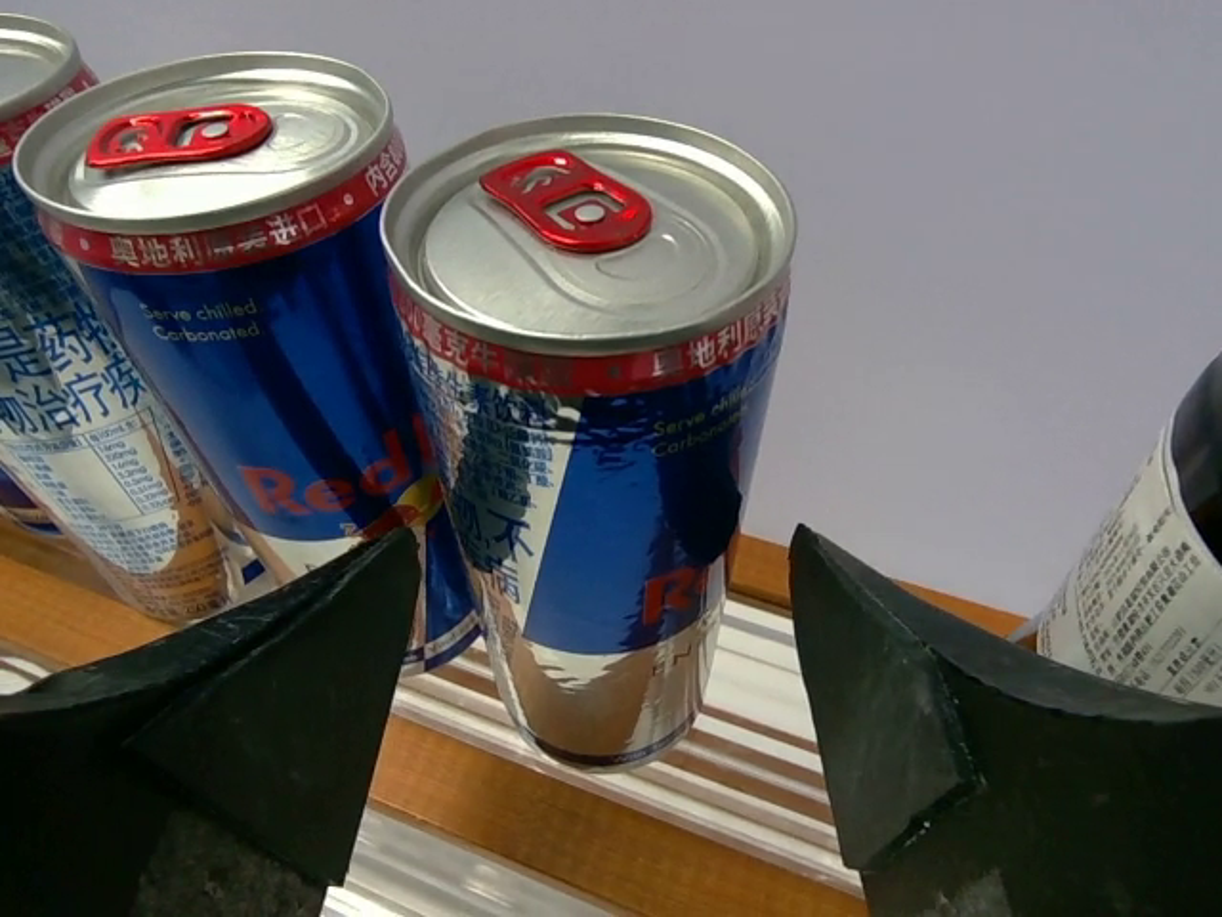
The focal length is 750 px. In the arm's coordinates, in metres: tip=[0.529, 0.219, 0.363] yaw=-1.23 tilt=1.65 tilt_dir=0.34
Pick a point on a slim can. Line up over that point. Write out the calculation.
Slim can: pixel (90, 444)
Spot straight below the gripper: (599, 548)
Offset right in the image ≈ -0.104 m
Offset up in the image ≈ 0.017 m
Image right, in the arm's axes = (cos(yaw), sin(yaw)) = (cos(-1.23), sin(-1.23)) = (0.334, -0.942)
Image up, in the arm's axes = (-sin(yaw), cos(yaw)) = (0.942, 0.334)
Move = offset right × image right + offset up × image up = -0.104 × (0.334, -0.942) + 0.017 × (0.942, 0.334) = (-0.019, 0.104) m
New position = tip + move = (0.529, 0.219) + (-0.019, 0.104) = (0.510, 0.323) m
Length of the move = √((-0.019)² + 0.104²) = 0.106 m
Already lined up (within 0.02 m)? 0.106 ≥ 0.02, so no
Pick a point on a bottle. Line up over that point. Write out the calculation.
Bottle: pixel (1135, 616)
Spot straight below the gripper: (599, 548)
Offset right in the image ≈ 0.078 m
Offset up in the image ≈ -0.034 m
Image right, in the arm's axes = (cos(yaw), sin(yaw)) = (cos(-1.23), sin(-1.23)) = (0.334, -0.942)
Image up, in the arm's axes = (-sin(yaw), cos(yaw)) = (0.942, 0.334)
Move = offset right × image right + offset up × image up = 0.078 × (0.334, -0.942) + (-0.034) × (0.942, 0.334) = (-0.006, -0.085) m
New position = tip + move = (0.529, 0.219) + (-0.006, -0.085) = (0.523, 0.134) m
Length of the move = √((-0.006)² + (-0.085)²) = 0.085 m
Already lined up (within 0.02 m)? 0.085 ≥ 0.02, so no
